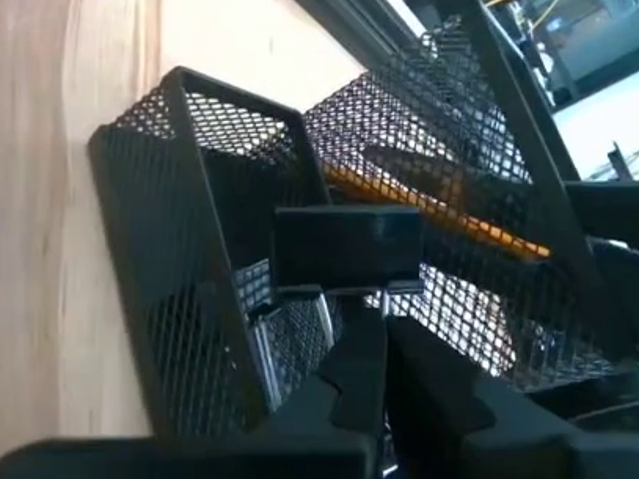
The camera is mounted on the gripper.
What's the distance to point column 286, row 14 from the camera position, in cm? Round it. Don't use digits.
Twenty-six centimetres
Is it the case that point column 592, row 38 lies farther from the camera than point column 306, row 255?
Yes
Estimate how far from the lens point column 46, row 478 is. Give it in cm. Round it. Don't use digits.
Four centimetres
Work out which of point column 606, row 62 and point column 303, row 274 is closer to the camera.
Point column 303, row 274
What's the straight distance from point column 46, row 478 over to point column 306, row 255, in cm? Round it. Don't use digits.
Seven centimetres
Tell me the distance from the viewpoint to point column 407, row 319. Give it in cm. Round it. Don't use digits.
Ten centimetres
